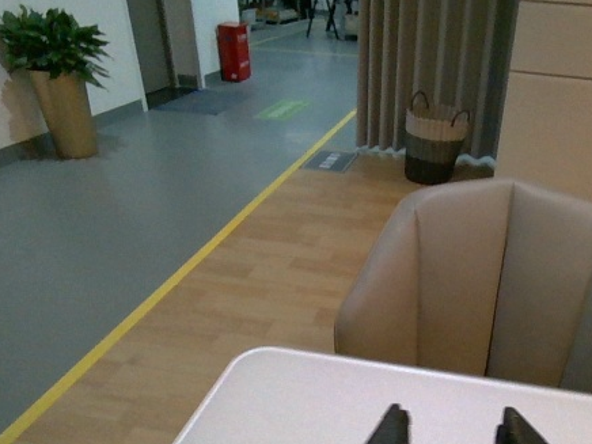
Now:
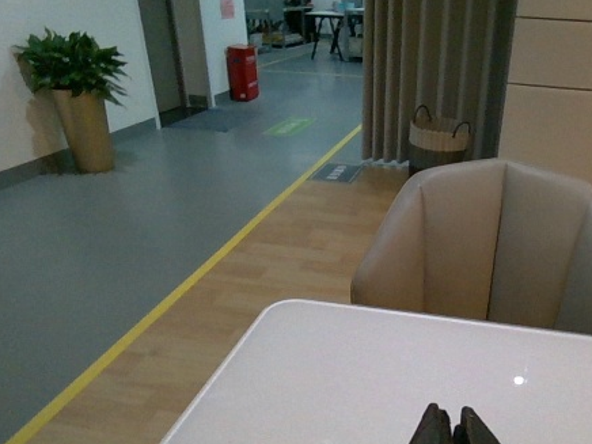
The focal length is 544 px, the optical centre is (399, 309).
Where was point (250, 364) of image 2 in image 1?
[212, 432]
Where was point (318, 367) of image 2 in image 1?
[292, 436]
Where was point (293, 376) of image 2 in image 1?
out of view
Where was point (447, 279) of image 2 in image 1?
[444, 314]
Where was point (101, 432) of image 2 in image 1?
out of view
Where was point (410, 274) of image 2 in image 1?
[402, 310]
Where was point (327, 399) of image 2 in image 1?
out of view
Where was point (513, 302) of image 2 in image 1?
[518, 340]
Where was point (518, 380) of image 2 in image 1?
out of view
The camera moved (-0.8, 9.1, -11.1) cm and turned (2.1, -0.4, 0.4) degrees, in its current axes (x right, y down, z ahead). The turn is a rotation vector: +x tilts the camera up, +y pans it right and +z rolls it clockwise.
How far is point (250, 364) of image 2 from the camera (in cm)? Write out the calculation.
Same point in image 1: (212, 432)
Lens distortion: small
Without the rotation = (212, 432) rotated by (-2.1, 0.4, -0.4) degrees = (216, 454)
Disparity in y = 454 - 364 = 90 px
Pixels from centre = 454 - 309 = 145 px
Depth = (focal length × move down - pixels from centre × move ahead) / disparity = (544 × 9.1 - 145 × (-11.1)) / 90 = (4950.4 - (-1609.5)) / 90 = 6559.9 / 90 = 72.9 cm
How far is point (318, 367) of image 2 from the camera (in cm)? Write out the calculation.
Same point in image 1: (292, 436)
Lens distortion: small
Without the rotation = (292, 436) rotated by (-2.1, 0.4, -0.4) degrees = (296, 458)
Disparity in y = 458 - 367 = 91 px
Pixels from centre = 458 - 309 = 149 px
Depth = (focal length × move down - pixels from centre × move ahead) / disparity = (544 × 9.1 - 149 × (-11.1)) / 91 = (4950.4 - (-1653.9)) / 91 = 6604.3 / 91 = 72.6 cm
